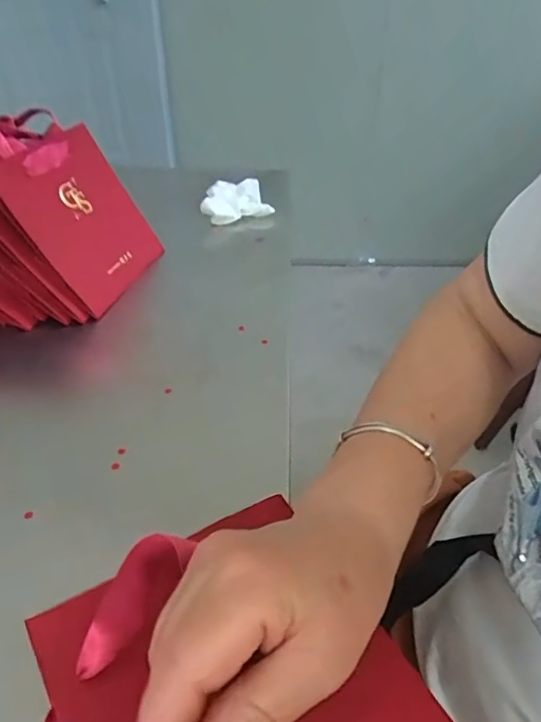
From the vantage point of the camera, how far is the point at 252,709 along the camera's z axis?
18.4 cm

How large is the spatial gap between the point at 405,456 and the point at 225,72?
1.241 ft

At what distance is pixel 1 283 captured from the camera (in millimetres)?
429

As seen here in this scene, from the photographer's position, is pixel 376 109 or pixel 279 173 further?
pixel 279 173

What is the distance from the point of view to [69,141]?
1.555 feet

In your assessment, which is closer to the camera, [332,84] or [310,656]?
[310,656]

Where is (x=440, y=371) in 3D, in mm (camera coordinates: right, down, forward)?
(99, 6, 308)

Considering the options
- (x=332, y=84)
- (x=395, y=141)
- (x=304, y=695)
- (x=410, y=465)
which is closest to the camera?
(x=304, y=695)

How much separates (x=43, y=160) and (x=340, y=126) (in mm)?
330

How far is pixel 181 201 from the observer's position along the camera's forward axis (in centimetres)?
67.1

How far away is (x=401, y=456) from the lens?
0.888 feet

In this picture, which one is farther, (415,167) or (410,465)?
(415,167)

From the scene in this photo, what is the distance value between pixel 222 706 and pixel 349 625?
0.175 feet

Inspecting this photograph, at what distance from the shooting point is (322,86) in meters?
0.526

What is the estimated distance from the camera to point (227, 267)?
619mm

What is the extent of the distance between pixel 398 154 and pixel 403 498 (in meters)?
0.532

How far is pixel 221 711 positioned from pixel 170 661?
0.026 meters

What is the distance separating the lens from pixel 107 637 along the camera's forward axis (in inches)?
8.79

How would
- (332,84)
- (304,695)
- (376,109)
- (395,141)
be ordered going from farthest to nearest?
1. (395,141)
2. (376,109)
3. (332,84)
4. (304,695)

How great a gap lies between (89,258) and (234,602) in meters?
0.373

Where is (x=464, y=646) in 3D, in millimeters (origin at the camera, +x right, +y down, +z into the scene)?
(121, 178, 330)

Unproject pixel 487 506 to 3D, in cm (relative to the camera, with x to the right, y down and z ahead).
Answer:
(15.6, 10.5, 38.0)

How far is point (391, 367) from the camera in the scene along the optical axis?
33.1 centimetres
